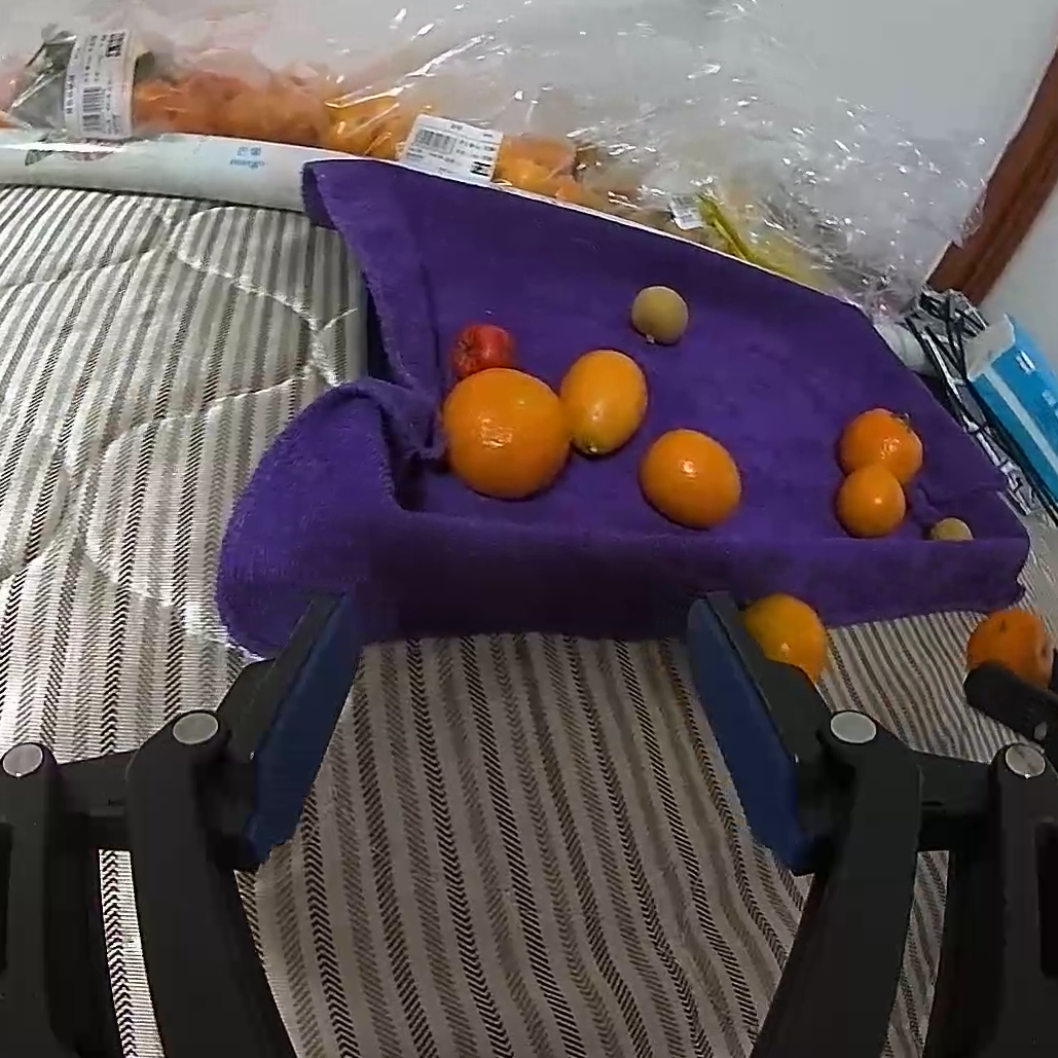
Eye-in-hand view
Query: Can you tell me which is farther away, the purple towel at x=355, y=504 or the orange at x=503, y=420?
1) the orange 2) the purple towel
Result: 1) the orange
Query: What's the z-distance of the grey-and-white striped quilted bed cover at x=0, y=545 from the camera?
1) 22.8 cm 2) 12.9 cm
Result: 2) 12.9 cm
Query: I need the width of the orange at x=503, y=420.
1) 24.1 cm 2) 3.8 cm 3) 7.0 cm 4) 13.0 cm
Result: 2) 3.8 cm
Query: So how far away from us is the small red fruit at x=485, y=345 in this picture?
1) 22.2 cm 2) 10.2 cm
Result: 1) 22.2 cm
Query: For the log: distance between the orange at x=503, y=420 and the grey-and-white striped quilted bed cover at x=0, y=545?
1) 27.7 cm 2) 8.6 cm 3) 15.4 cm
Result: 3) 15.4 cm
